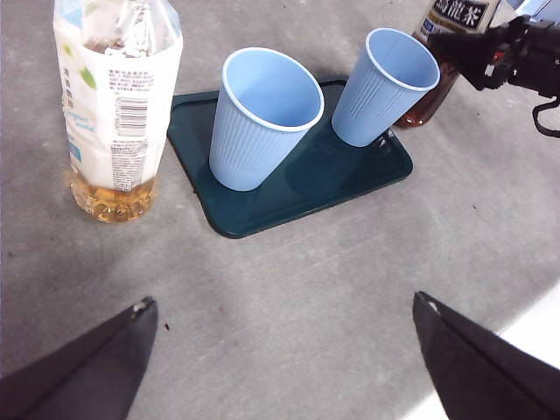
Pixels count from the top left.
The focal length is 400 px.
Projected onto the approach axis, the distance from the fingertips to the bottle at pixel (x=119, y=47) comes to 10.1 cm.
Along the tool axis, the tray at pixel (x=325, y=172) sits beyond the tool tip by 31.1 cm.
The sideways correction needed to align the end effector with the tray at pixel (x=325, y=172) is 4.2 cm to the right.
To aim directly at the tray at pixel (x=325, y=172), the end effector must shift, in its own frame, down.
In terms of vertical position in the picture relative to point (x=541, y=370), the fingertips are further up.
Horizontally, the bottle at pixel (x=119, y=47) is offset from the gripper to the left.
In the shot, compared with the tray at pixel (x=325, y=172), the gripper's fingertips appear lower.
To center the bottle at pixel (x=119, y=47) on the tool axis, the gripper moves 8.1 cm to the left and 7.7 cm up.
